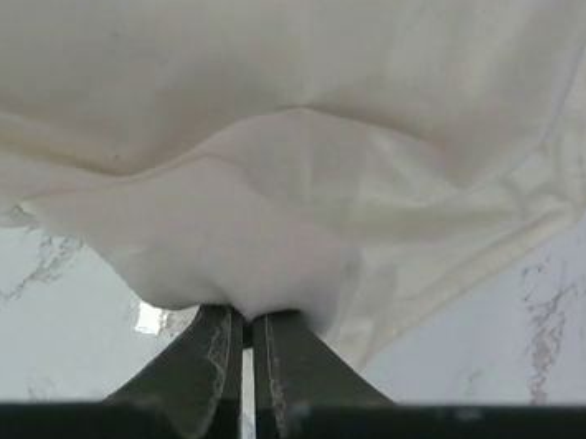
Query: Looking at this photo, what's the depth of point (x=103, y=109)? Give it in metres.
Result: about 0.251 metres
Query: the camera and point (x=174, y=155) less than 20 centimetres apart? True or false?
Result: false
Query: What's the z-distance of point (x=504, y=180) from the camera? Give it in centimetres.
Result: about 30.3 centimetres
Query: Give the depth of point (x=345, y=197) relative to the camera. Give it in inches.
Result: about 11.1 inches
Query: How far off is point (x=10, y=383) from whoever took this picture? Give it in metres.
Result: about 0.285 metres
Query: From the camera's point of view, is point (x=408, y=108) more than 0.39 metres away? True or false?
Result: false
